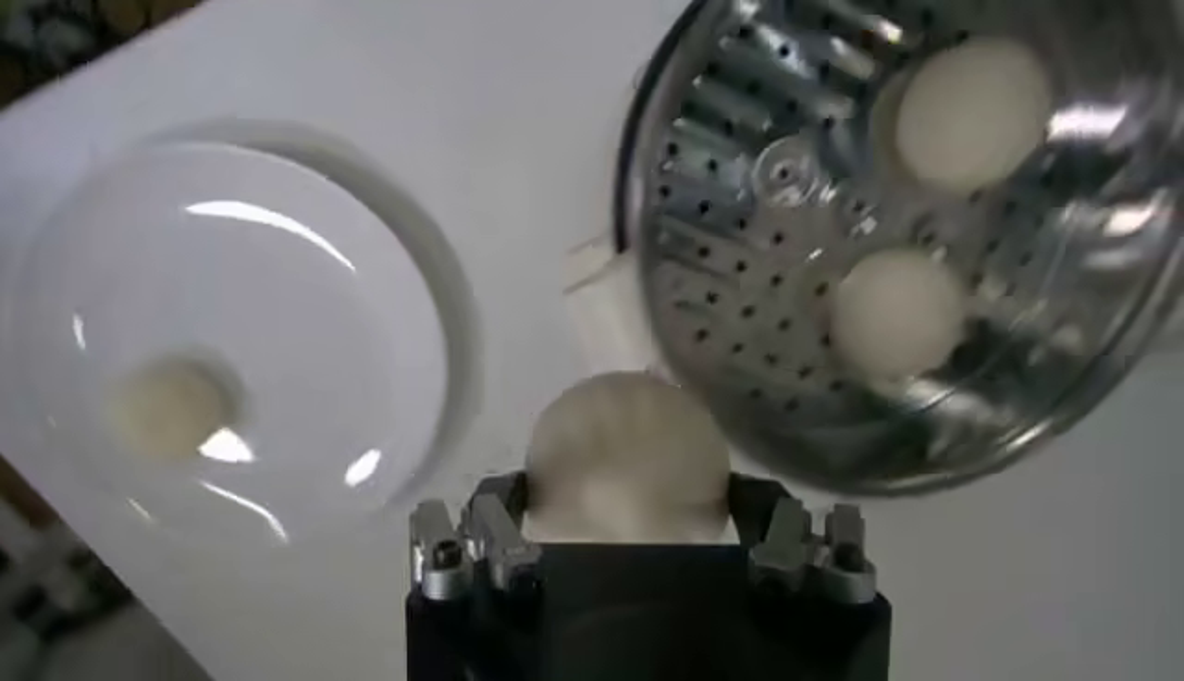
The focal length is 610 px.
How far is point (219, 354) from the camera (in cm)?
47.9
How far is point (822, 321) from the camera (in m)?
0.373
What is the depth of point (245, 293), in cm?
46.7
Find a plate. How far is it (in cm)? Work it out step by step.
Location: (211, 258)
Edge pixels: (46, 224), (419, 469)
Apparent span = √((419 − 46)² + (469 − 224)²) = 446 px
Real span ≈ 32.1 cm
Distance = focal length × real span / apparent span = 610 × 32.1 / 446 = 43.9 cm
